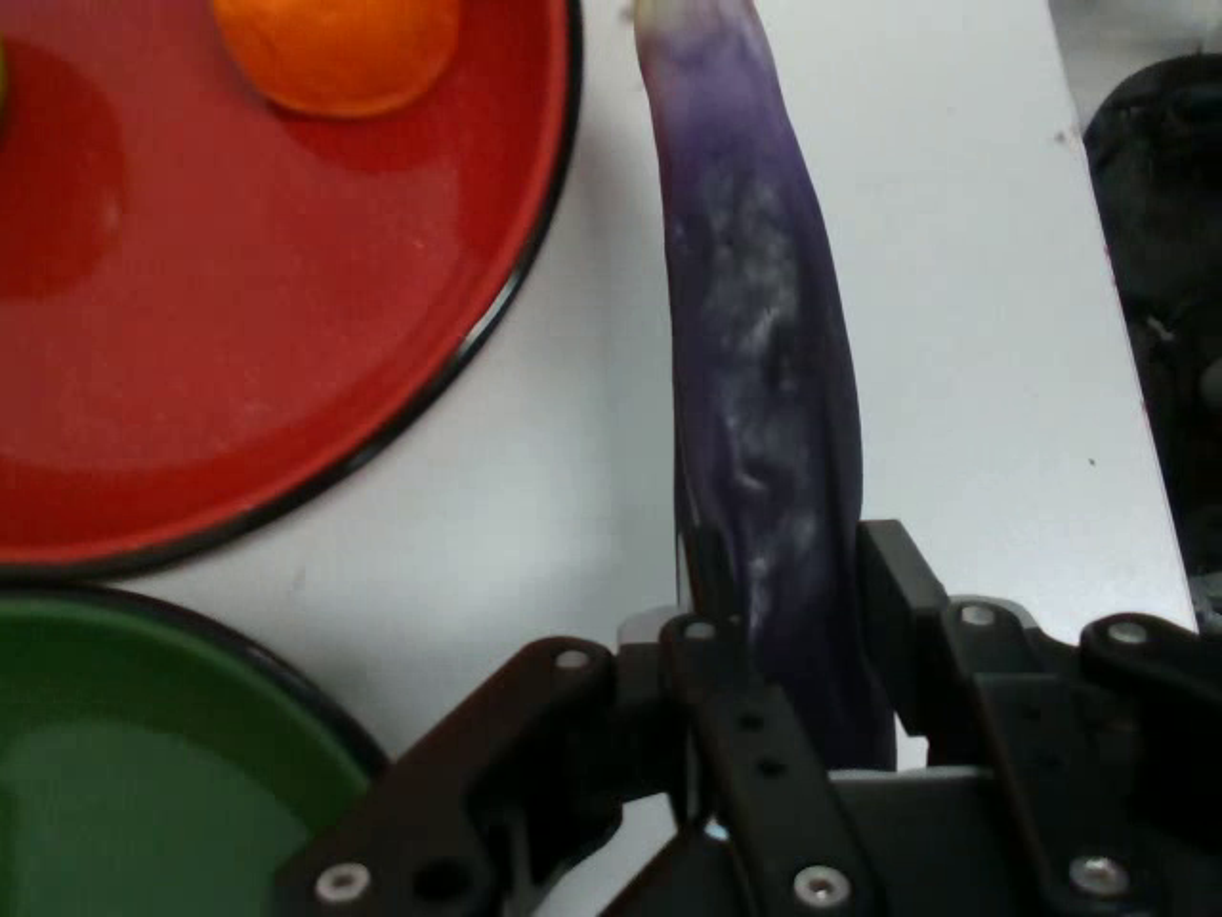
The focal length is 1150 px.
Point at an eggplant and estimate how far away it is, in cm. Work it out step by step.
Pixel: (762, 383)
Opposite edges: (674, 395), (853, 374)
Size in the image = √((853 − 674)² + (395 − 374)²) = 180 px
Physical size ≈ 3.2 cm
Distance from the camera = focal length × physical size / size in the image = 1150 × 3.2 / 180 = 20.4 cm
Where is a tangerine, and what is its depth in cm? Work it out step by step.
Pixel: (338, 46)
Opposite edges: (233, 60), (449, 60)
Size in the image = 449 − 233 = 216 px
Physical size ≈ 5.3 cm
Distance from the camera = focal length × physical size / size in the image = 1150 × 5.3 / 216 = 28.2 cm
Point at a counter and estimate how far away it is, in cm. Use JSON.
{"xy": [955, 230], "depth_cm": 29.2}
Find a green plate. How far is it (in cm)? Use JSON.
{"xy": [155, 767], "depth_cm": 26.5}
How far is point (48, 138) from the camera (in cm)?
31.8
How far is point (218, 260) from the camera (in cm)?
30.5
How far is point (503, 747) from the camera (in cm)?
12.6
